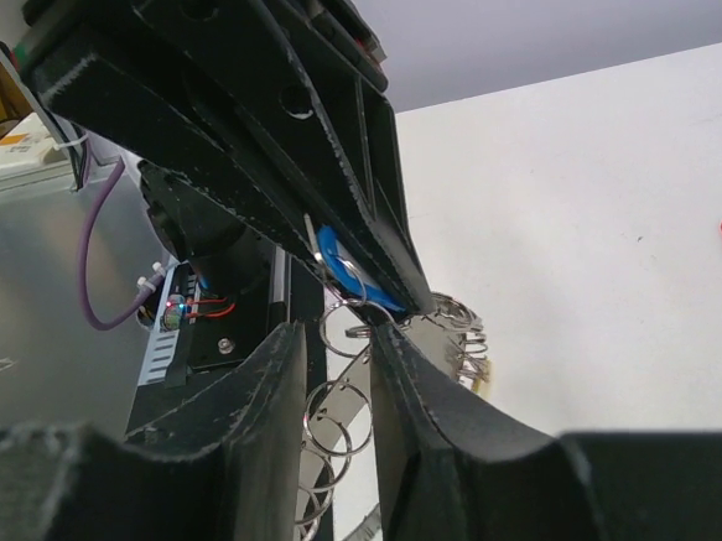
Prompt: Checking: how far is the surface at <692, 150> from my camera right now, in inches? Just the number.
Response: 20.5

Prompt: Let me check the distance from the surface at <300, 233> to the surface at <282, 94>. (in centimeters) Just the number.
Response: 4.0

